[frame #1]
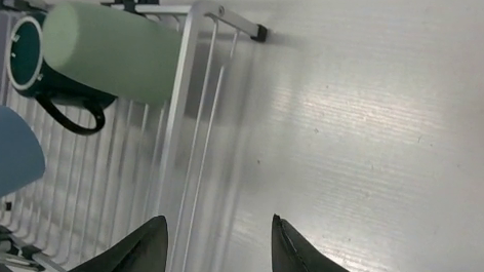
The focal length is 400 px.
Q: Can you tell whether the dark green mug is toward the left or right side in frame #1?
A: left
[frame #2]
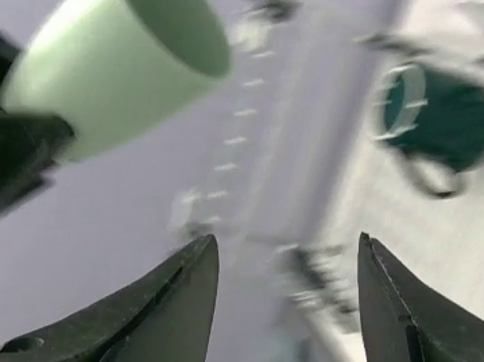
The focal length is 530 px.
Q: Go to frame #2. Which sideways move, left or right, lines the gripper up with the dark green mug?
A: right
